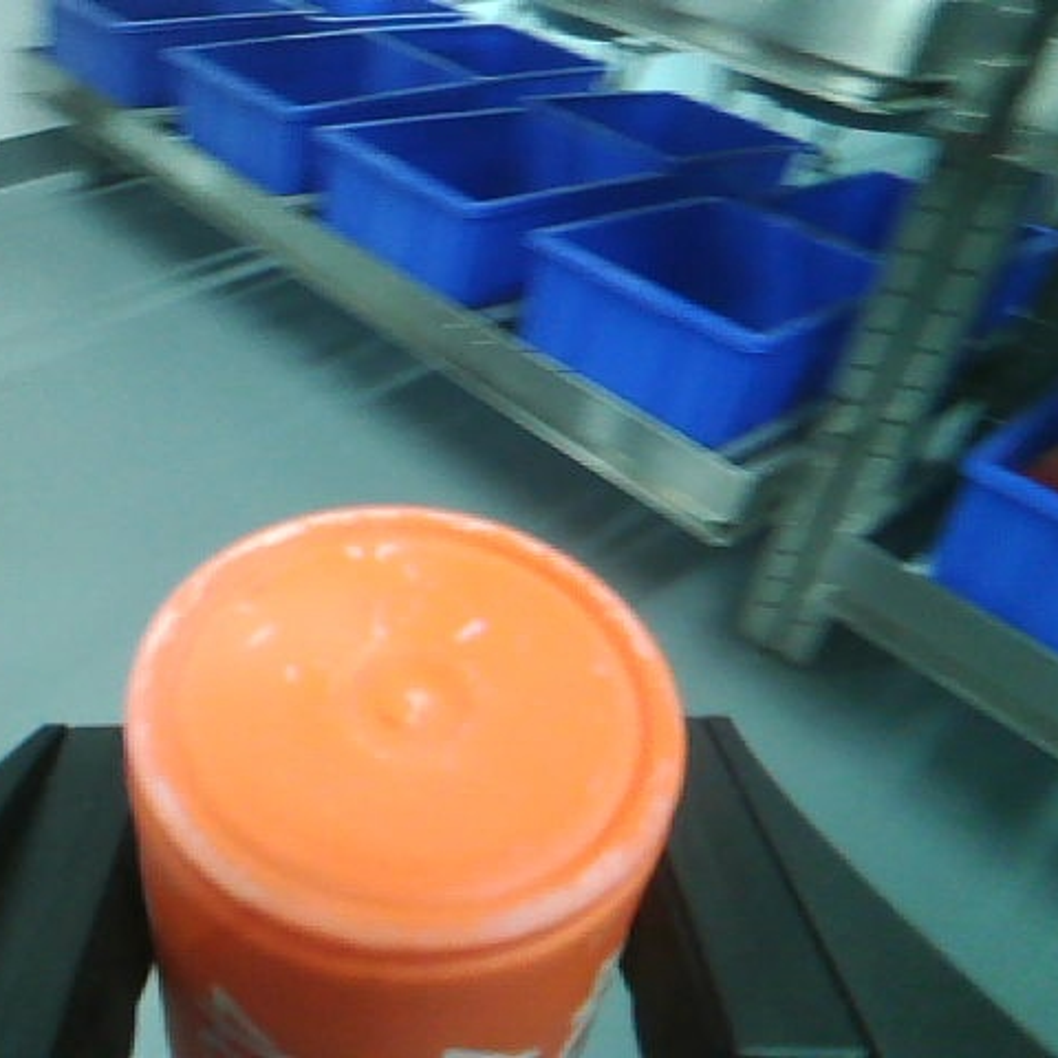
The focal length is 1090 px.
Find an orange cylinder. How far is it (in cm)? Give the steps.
Pixel: (404, 706)
Edge pixels: (126, 782), (684, 782)
Apparent span = 684 − 126 = 558 px
Actual span ≈ 4.9 cm
Distance from the camera = focal length × actual span ÷ apparent span = 1090 × 4.9 ÷ 558 = 9.6 cm
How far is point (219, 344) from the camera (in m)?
2.070
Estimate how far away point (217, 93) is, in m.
1.976
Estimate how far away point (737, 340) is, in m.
1.257
